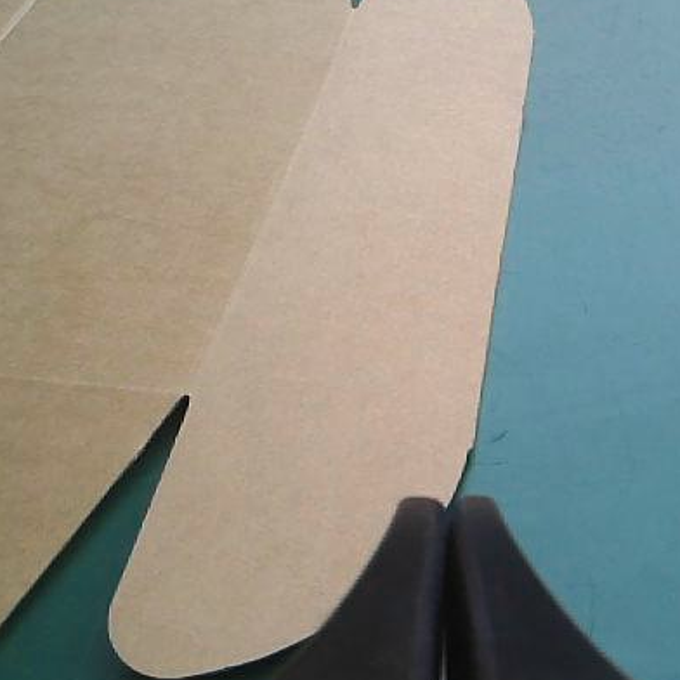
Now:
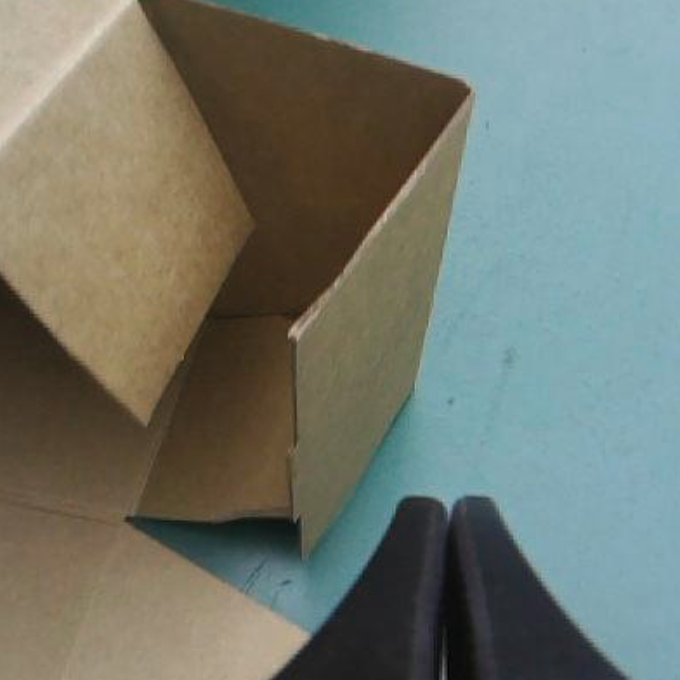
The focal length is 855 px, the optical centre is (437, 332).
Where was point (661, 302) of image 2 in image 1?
[663, 66]
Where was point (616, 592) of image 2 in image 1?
[668, 268]
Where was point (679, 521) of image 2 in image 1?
out of view
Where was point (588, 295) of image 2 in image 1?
[591, 68]
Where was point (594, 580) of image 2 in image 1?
[643, 261]
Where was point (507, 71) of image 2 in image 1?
out of view
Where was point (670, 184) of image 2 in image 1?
out of view
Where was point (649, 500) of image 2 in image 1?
out of view
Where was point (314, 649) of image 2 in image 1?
on the gripper
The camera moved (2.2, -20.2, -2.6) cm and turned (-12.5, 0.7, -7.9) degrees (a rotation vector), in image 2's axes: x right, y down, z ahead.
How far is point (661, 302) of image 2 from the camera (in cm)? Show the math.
Match in image 1: (663, 66)
Lens distortion: small
Corrected for the turn = (663, 66) rotated by (12.5, -0.7, 7.9) degrees = (724, -117)
Disparity in y = -117 − 302 = -419 px
Pixels from centre = -117 − 332 = -449 px
Depth = (focal length × move down − pixels from centre × move ahead) ÷ disparity = (855 × (-20.2) − (-449) × (-2.6)) ÷ (-419) = (-17271 − 1167.4) ÷ (-419) = -18438.4 ÷ (-419) = 44.0 cm
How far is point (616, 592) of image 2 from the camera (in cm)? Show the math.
Match in image 1: (668, 268)
Lens distortion: small
Corrected for the turn = (668, 268) rotated by (12.5, -0.7, 7.9) degrees = (685, 109)
Disparity in y = 109 − 592 = -483 px
Pixels from centre = 109 − 332 = -223 px
Depth = (focal length × move down − pixels from centre × move ahead) ÷ disparity = (855 × (-20.2) − (-223) × (-2.6)) ÷ (-483) = (-17271 − 579.8) ÷ (-483) = -17850.8 ÷ (-483) = 37.0 cm
